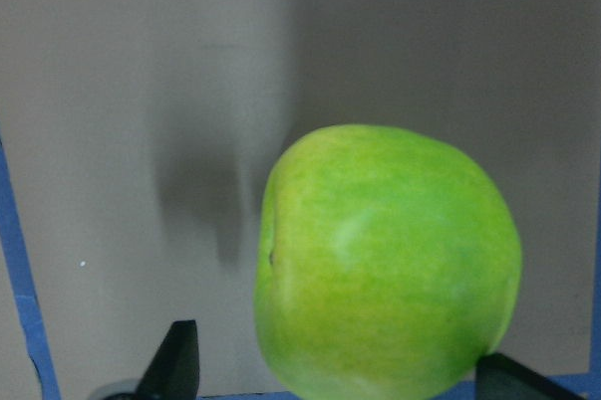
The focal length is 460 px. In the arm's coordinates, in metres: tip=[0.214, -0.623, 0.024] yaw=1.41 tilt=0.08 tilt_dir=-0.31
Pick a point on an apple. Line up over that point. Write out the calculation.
Apple: pixel (388, 261)
Going straight down, the gripper lands at: (335, 328)
Gap right in the image ≈ 0.014 m
Gap up in the image ≈ 0.033 m
Image right, in the arm's axes = (cos(yaw), sin(yaw)) = (cos(1.41), sin(1.41)) = (0.160, 0.987)
Image up, in the arm's axes = (-sin(yaw), cos(yaw)) = (-0.987, 0.160)
Move = gap right · image right + gap up · image up = 0.014 · (0.160, 0.987) + 0.033 · (-0.987, 0.160) = (-0.030, 0.019) m
New position = tip + move = (0.214, -0.623) + (-0.030, 0.019) = (0.184, -0.604) m
Distance to move = √((-0.030)² + 0.019²) = 0.036 m
Lined up before the move (within 0.02 m)? 0.036 ≥ 0.02, so no
